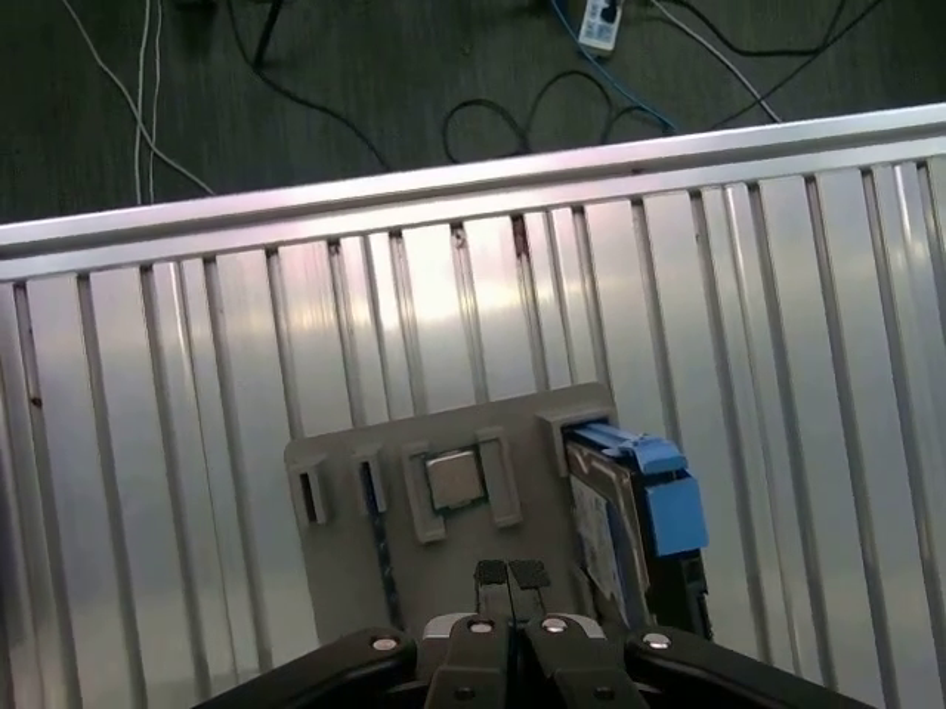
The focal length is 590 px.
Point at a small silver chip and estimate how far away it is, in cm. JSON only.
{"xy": [453, 480], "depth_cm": 35.7}
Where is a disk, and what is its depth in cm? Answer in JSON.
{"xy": [609, 520], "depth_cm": 26.2}
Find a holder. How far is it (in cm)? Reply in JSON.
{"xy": [339, 547], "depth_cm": 36.3}
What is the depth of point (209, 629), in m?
0.366
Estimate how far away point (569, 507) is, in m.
0.364
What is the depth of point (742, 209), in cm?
38.7
